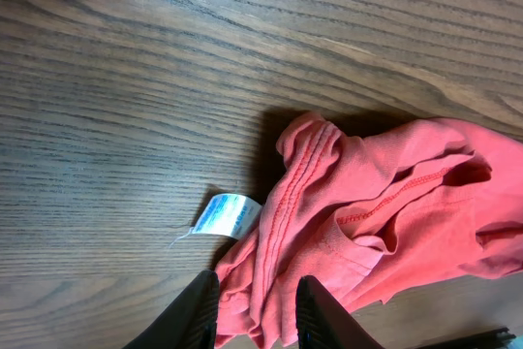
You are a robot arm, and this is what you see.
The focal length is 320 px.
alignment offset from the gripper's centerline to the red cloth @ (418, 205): 10.5 centimetres to the right, 3.6 centimetres down
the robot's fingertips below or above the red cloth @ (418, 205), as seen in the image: below
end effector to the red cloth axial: 10.6 centimetres
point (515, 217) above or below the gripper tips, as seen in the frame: above
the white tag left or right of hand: left
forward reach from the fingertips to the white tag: 9.1 centimetres
